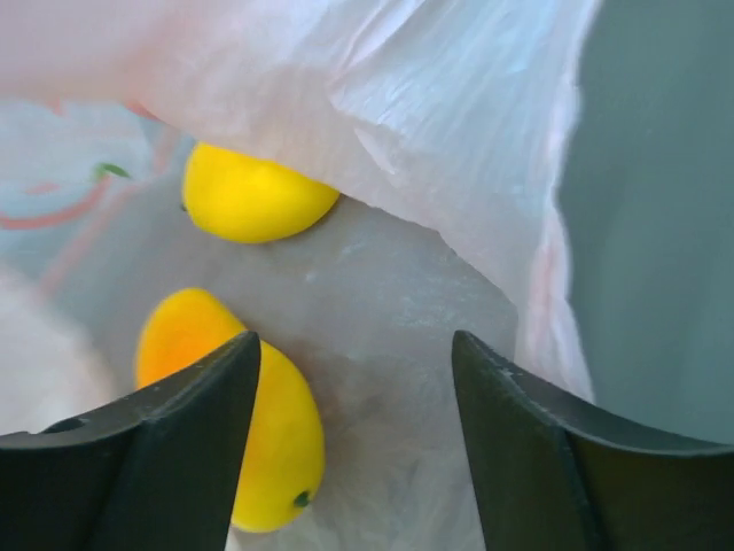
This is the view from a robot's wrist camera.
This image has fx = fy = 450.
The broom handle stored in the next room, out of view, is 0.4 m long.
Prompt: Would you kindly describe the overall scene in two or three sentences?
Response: The camera looks down into what appears to be a thin, pale plastic bag with some red markings on the left. Yellow, rounded, fruit-like objects lie inside, one of them partly hidden by a fold of the bag. Dark gripper fingers reach in from the bottom corners, and a plain grey-green area runs down the right side.

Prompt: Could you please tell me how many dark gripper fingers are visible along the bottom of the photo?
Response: Two gripper fingers.

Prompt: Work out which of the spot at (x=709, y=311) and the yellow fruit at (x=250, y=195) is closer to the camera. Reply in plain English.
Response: The spot at (x=709, y=311) is closest.

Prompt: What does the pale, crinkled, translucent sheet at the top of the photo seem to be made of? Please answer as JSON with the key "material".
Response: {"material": "thin plastic"}

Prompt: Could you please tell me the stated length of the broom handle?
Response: 0.4 m

